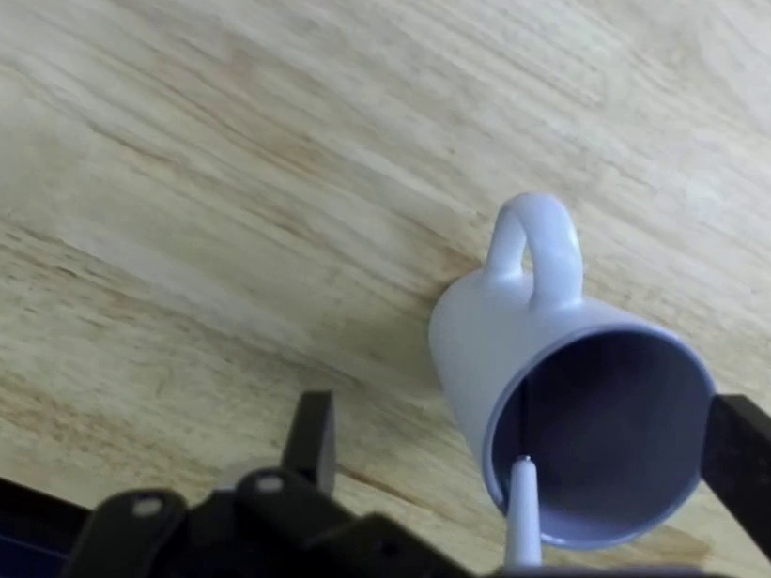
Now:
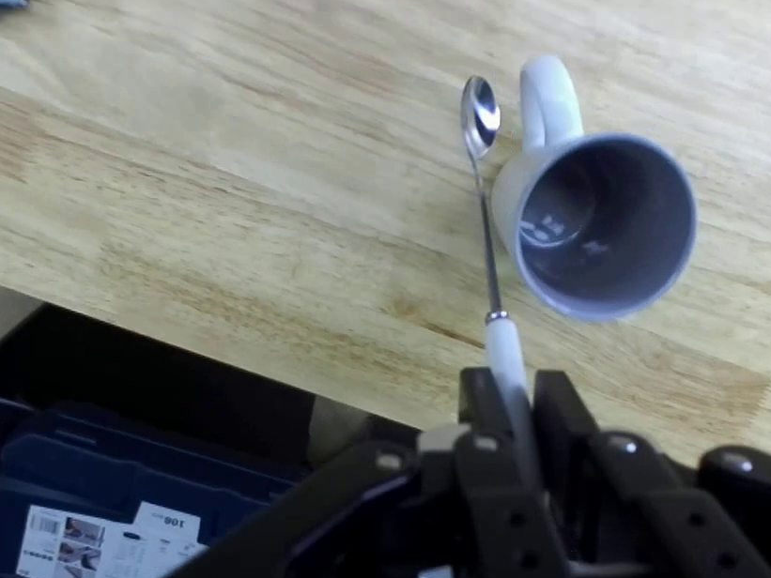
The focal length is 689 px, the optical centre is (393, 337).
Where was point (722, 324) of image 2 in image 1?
hidden
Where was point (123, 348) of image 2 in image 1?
out of view
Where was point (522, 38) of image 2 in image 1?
[492, 138]
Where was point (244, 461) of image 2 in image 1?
[72, 548]
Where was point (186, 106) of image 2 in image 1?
[26, 153]
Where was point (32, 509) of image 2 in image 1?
out of view
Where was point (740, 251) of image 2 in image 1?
hidden
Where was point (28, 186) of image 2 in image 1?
out of view
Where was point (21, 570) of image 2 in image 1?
out of view
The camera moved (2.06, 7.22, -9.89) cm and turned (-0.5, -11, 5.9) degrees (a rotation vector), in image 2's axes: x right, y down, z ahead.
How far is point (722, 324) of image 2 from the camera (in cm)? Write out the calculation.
Same point in image 1: hidden, so can't triangulate
Depth by eye ~ 46.0 cm
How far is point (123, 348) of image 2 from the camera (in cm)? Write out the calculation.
Same point in image 1: out of view, so can't triangulate
Depth by eye ~ 94.1 cm
